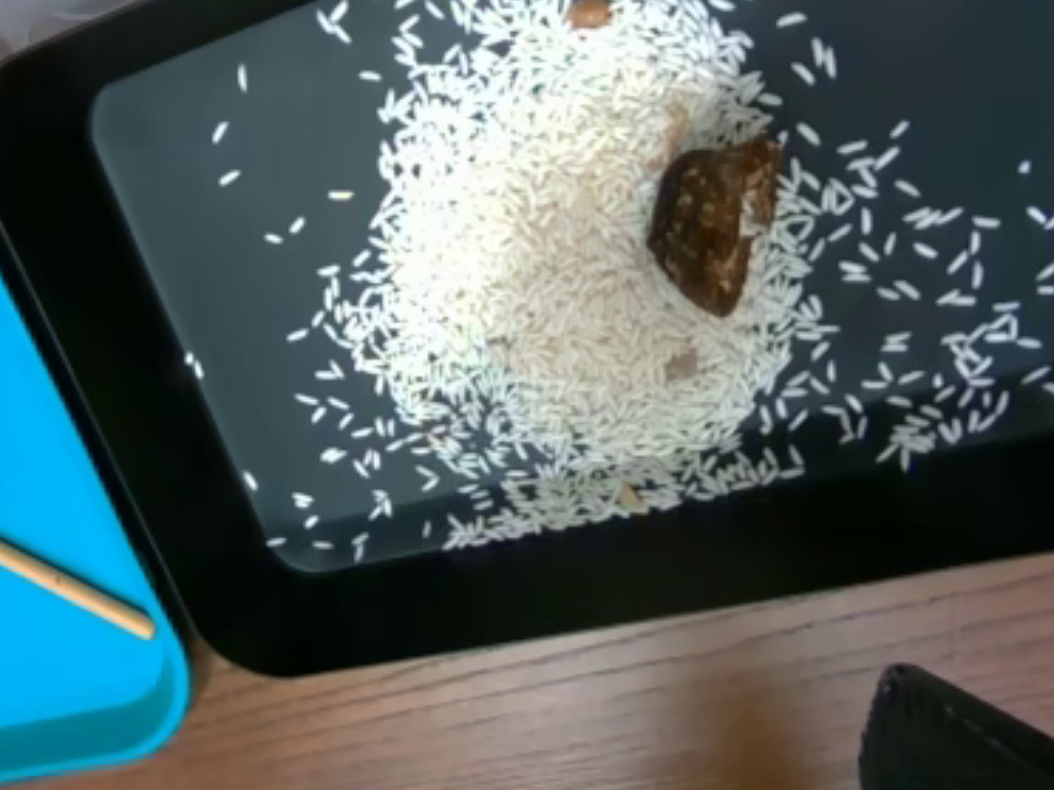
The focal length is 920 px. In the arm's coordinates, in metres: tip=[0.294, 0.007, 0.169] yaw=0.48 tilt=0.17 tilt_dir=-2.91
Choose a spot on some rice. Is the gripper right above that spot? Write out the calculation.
Rice: pixel (542, 295)
Going straight down, the gripper lands at: (526, 269)
Error right in the picture ~ 0.005 m
Error up in the picture ~ -0.007 m
Picture right, in the arm's axes = (cos(yaw), sin(yaw)) = (cos(0.48), sin(0.48)) = (0.887, 0.462)
Picture up, in the arm's axes = (-sin(yaw), cos(yaw)) = (-0.462, 0.887)
Move = error right * picture right + error up * picture up = 0.005 * (0.887, 0.462) + (-0.007) * (-0.462, 0.887) = (0.008, -0.004) m
New position = tip + move = (0.294, 0.007) + (0.008, -0.004) = (0.302, 0.003) m
Length of the move = sqrt(0.008**2 + (-0.004)**2) = 0.009 m
Lined up (within 0.02 m)? 0.009 < 0.02, so yes
